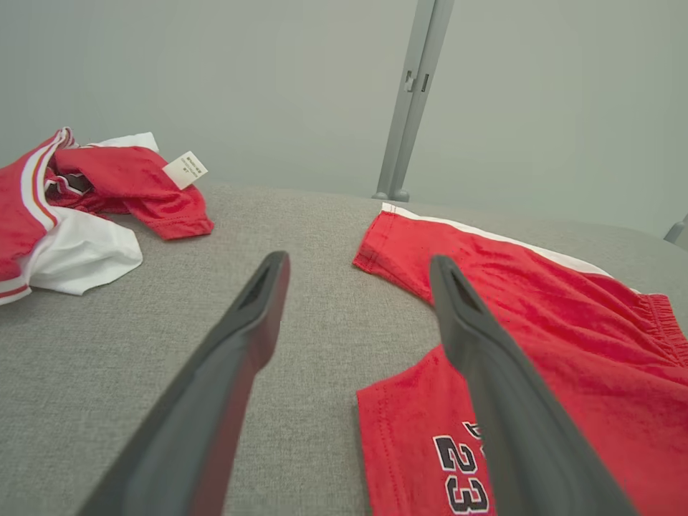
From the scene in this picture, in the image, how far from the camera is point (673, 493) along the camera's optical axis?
18.6 centimetres

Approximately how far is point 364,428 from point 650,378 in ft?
0.62

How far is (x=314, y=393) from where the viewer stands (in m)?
0.21

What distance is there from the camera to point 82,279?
23.9cm

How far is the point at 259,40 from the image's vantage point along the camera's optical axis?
57.6 centimetres

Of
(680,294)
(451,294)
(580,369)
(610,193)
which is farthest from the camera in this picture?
(610,193)

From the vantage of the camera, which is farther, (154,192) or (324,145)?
(324,145)

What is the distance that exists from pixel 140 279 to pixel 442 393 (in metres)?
0.22

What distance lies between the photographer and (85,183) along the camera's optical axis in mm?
292

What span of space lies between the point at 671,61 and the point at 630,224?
433mm

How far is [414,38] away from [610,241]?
46.7 centimetres

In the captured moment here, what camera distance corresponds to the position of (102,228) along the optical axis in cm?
26.4

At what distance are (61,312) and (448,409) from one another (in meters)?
0.25

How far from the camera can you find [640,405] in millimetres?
216

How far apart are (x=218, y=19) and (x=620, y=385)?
69.0 centimetres

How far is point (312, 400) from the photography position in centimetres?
20.4

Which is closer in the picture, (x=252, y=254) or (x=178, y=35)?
(x=252, y=254)

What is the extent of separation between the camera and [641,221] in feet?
3.15

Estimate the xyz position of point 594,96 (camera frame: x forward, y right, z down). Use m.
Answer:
(0.727, 0.545, -0.352)

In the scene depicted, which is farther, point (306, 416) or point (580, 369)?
point (580, 369)

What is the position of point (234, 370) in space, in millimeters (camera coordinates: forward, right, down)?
(70, -21, 22)

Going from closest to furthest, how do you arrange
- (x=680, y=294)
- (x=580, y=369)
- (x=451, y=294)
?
(x=451, y=294) → (x=580, y=369) → (x=680, y=294)

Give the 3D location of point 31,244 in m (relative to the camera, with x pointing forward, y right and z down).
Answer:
(0.217, -0.198, -0.009)
